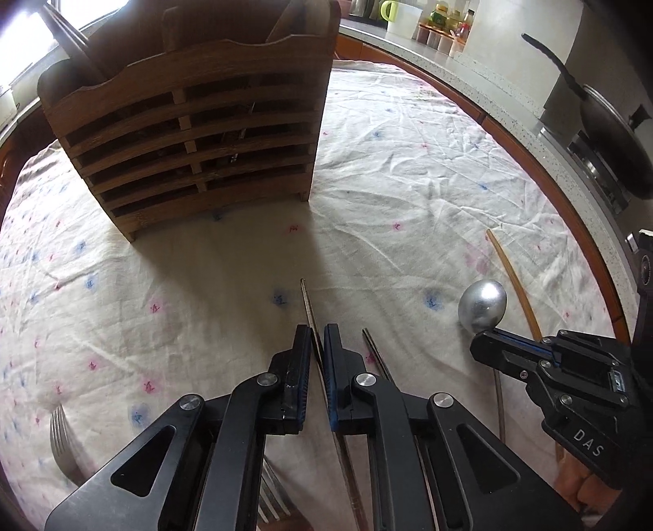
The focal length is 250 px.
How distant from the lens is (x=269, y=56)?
82 millimetres

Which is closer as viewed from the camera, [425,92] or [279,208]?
[279,208]

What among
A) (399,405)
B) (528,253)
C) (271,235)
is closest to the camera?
(399,405)

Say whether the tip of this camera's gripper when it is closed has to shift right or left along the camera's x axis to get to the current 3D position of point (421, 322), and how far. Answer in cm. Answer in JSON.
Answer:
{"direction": "right", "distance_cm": 6.7}

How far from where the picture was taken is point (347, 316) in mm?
141

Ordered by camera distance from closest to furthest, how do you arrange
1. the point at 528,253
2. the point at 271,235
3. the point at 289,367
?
the point at 289,367 → the point at 271,235 → the point at 528,253

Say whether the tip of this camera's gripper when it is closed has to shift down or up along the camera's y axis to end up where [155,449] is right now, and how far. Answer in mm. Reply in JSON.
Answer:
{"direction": "down", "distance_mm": 19}

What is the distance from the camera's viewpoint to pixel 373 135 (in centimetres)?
23.6

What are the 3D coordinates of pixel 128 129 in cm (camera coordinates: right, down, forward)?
(-9.1, -6.7, 8.4)

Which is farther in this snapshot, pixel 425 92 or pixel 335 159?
pixel 425 92

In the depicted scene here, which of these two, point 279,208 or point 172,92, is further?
point 279,208

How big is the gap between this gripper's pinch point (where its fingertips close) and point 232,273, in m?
0.059

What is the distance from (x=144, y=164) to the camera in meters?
0.107

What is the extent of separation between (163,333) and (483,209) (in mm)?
283

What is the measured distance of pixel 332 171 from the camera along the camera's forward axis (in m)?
0.199

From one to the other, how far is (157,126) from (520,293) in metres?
0.282

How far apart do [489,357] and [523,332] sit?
73mm

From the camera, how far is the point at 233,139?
0.389ft

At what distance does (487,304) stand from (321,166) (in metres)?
0.163

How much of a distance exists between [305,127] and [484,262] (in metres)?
0.169

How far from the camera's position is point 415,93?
0.333m

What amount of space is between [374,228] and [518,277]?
0.146 metres

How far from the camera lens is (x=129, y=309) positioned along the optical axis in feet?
0.407

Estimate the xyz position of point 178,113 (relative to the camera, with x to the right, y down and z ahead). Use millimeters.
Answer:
(-65, -74, 90)

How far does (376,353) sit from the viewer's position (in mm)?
131

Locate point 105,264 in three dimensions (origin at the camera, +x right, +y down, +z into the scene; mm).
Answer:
(-149, -3, 135)

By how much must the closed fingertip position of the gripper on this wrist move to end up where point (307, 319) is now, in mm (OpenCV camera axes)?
(-3, -7, 6)
